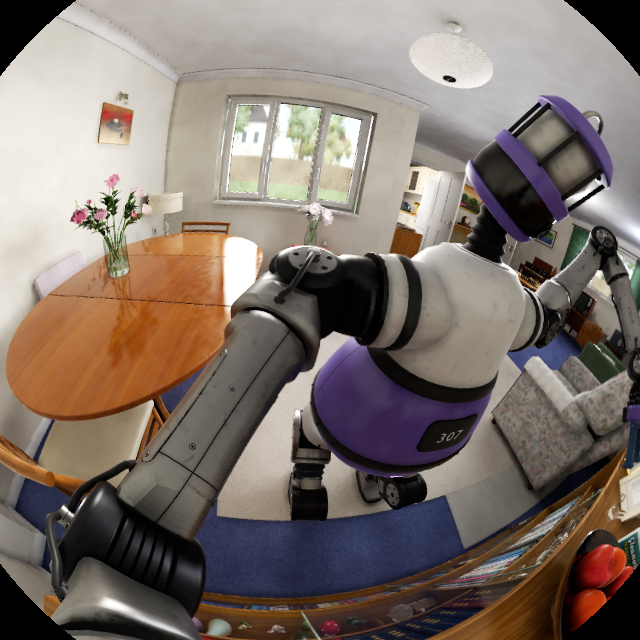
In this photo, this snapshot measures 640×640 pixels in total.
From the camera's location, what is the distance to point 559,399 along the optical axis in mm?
808

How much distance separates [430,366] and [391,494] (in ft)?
2.23

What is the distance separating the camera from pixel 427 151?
3.46 metres

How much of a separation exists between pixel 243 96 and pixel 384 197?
1.94 meters

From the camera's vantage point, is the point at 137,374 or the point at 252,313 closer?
the point at 252,313

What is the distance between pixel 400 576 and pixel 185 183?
3.46 meters

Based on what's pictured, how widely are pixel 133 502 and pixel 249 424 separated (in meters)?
0.10

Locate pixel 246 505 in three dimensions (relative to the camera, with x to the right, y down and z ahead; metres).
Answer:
(-0.318, 0.802, 0.800)

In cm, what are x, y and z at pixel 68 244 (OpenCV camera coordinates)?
(-160.4, -48.1, 88.8)

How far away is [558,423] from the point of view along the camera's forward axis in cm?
79.7

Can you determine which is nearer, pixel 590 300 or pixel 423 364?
pixel 423 364

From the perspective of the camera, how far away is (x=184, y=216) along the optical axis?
2249 millimetres

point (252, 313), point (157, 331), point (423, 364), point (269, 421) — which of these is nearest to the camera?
point (252, 313)

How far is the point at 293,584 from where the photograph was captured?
20.71 inches

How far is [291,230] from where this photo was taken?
2519 millimetres

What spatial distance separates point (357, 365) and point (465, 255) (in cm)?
24.3

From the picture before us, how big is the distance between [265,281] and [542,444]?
5.569 feet

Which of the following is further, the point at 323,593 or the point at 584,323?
the point at 584,323

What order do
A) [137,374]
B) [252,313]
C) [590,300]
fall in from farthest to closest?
[590,300], [137,374], [252,313]

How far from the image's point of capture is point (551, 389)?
877 mm

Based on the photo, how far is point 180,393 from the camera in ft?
4.06

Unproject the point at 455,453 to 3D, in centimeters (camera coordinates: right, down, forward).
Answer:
(28.3, 27.9, 39.8)

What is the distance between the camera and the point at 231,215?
7.670 feet
